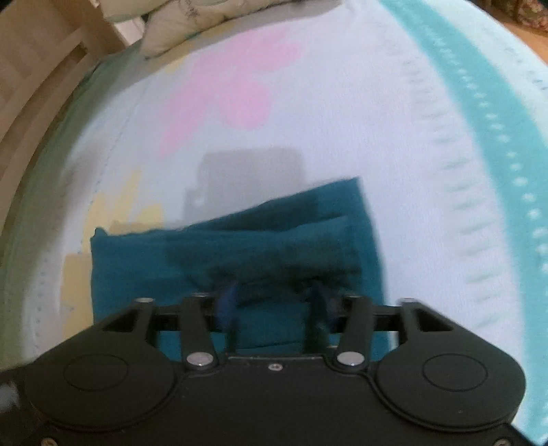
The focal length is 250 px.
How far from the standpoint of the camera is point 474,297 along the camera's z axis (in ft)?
0.505

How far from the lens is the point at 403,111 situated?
0.225 m

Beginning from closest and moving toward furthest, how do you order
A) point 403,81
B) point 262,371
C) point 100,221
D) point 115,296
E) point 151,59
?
1. point 262,371
2. point 115,296
3. point 403,81
4. point 100,221
5. point 151,59

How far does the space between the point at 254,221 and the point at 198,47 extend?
20.44 inches

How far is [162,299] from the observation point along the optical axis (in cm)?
19.0

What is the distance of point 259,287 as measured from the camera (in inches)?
6.91

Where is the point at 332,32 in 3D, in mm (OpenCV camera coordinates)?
(87, -328, 321)

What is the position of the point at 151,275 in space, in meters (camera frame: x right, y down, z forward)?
(-0.108, 0.036, 0.196)

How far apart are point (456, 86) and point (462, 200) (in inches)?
6.28

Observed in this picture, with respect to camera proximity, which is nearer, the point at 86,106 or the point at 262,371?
the point at 262,371

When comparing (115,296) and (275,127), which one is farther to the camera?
(275,127)

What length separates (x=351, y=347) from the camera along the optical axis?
62mm

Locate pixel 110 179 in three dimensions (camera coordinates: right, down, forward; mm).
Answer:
(-279, -88, 352)

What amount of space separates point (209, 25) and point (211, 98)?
344 mm

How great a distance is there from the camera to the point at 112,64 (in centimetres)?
74.3

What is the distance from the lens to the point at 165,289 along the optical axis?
0.192m

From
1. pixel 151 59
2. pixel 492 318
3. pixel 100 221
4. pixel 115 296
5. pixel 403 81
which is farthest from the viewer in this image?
pixel 151 59

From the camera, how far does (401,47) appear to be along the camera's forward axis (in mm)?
264

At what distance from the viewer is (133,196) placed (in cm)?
30.8

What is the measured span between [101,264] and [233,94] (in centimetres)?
27.6

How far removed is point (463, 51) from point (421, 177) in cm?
26.5

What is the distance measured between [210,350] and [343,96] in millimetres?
284

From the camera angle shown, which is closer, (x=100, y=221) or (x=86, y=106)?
(x=100, y=221)
